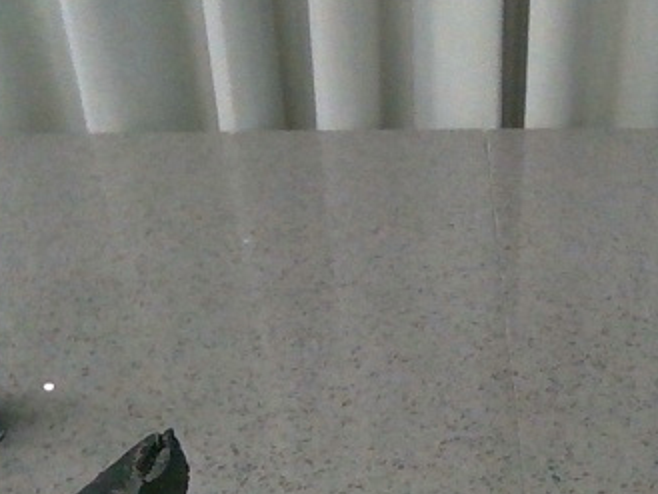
Query: How far does the camera sit from the spot at pixel 347,359?
Result: 387 millimetres.
Query: At what distance from the camera does the spot at pixel 29,301 appear?
Result: 457 millimetres.
Query: Let me know the depth of the spot at pixel 561,343.
Result: 383 millimetres.
Query: Depth reading at the spot at pixel 499,397?
Result: 351 millimetres.
Query: Range to the spot at pixel 93,259?
Result: 496 millimetres.
